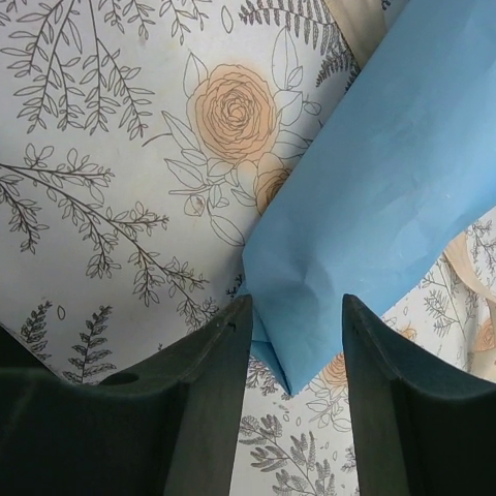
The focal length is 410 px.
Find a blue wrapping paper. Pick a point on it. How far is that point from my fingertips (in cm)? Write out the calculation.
Where the fingertips would meet: pixel (296, 304), depth ≈ 14.9 cm
Blue wrapping paper: pixel (477, 88), depth ≈ 16.3 cm
Forward = object depth - fingertip depth = 16.3 - 14.9 = 1.4 cm
Right of the fingertips ≈ 7.3 cm
Down from the fingertips ≈ -8.5 cm
Straight-line distance = √(forward² + right² + down²) = √(1.4² + 7.3² + (-8.5)²) = 11.3 cm
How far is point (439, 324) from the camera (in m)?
0.295
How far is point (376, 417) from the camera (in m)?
0.082
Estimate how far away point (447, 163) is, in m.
0.166
